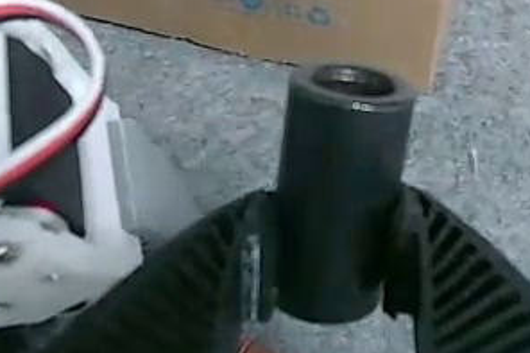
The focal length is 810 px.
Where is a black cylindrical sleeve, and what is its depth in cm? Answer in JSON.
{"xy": [335, 149], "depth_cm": 12.3}
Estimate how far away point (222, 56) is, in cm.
27.4
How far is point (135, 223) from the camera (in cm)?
14.6
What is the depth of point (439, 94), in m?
0.265
